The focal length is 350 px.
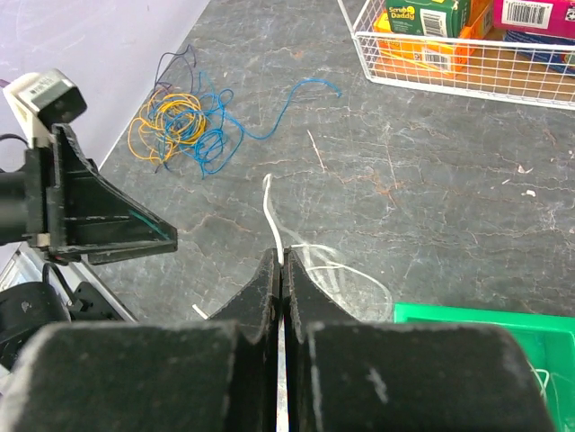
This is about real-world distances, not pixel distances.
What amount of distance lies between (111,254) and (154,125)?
33.9 centimetres

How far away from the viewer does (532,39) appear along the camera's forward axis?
11.75 inches

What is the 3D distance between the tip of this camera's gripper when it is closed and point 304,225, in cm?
26.5

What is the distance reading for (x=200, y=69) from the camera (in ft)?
1.941

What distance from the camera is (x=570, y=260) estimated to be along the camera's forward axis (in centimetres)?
29.6

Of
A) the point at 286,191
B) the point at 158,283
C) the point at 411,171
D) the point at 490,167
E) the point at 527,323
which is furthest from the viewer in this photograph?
the point at 158,283

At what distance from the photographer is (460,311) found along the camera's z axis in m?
0.249

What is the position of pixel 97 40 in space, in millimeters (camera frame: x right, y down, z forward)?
(-328, -306, 604)

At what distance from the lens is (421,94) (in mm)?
404

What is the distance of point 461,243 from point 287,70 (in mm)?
335

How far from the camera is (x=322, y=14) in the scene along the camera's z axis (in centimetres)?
51.4

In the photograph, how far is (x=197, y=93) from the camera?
1.886ft

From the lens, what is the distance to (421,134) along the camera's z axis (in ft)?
1.275

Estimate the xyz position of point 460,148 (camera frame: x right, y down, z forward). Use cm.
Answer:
(18.3, -7.1, 36.6)

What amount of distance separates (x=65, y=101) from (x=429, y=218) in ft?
1.154

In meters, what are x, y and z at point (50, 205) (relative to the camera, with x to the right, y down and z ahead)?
(-0.169, -0.008, 0.251)

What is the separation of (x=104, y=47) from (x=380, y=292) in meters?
0.620

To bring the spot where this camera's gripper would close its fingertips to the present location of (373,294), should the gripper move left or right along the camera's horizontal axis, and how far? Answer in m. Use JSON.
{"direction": "right", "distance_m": 0.091}

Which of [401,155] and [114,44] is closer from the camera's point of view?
[401,155]

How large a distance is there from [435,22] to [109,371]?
387mm

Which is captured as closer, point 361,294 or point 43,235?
point 43,235

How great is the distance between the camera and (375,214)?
381mm

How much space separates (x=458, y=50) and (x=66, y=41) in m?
0.590

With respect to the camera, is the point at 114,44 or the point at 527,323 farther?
the point at 114,44

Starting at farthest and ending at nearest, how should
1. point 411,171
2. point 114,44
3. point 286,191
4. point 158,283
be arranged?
point 114,44 > point 158,283 > point 286,191 > point 411,171

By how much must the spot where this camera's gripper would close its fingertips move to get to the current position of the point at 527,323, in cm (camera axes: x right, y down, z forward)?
(16.3, 5.3, 8.1)

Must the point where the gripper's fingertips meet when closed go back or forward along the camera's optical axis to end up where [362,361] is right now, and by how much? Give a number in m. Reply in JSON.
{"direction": "back", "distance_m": 0.117}
